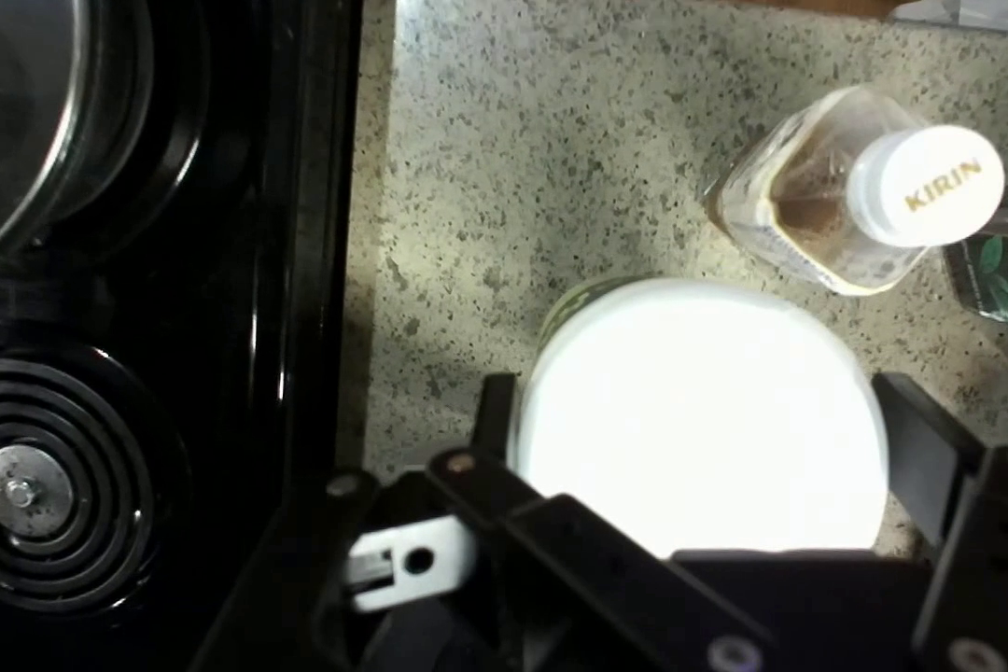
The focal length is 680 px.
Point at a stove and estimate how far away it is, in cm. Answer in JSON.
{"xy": [161, 108], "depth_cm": 33.8}
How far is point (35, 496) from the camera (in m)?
0.37
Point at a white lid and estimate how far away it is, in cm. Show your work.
Pixel: (928, 171)
Endpoints: (917, 129), (932, 245)
Apparent size = sqrt((932 - 917)^2 + (245 - 129)^2) = 117 px
Actual size: about 2.9 cm
Distance = focal length * actual size / apparent size = 680 * 2.9 / 117 = 16.9 cm
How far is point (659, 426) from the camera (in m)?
0.16
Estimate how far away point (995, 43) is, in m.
0.36
